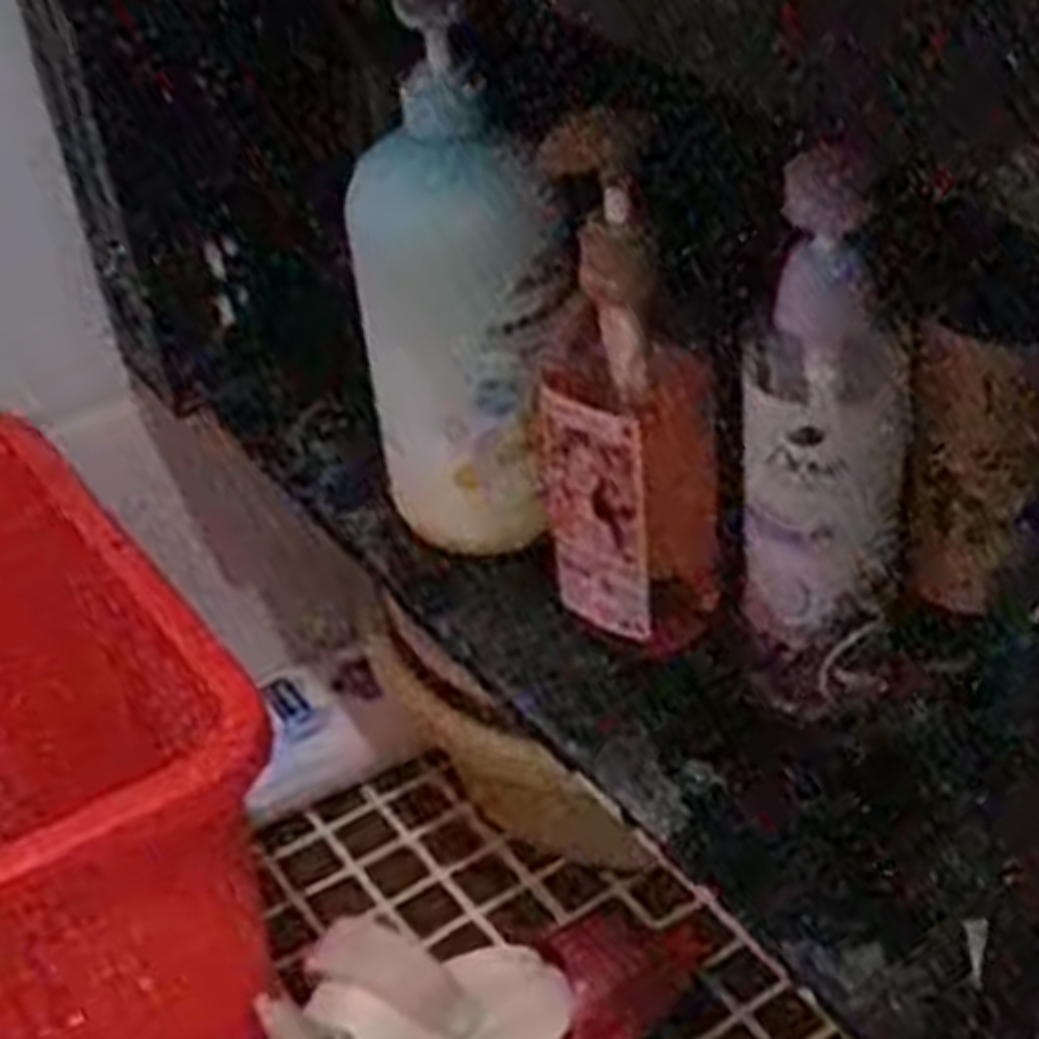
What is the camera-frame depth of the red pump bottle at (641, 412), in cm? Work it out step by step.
Opposite edges: (614, 175), (644, 650)
True size parallel to the image plane: about 19.7 cm
Apparent size = sqrt((644 - 614)^2 + (650 - 175)^2) = 476 px
Focal length: about 1580 px
Depth = focal length * true size / apparent size = 1580 * 19.7 / 476 = 65.4 cm
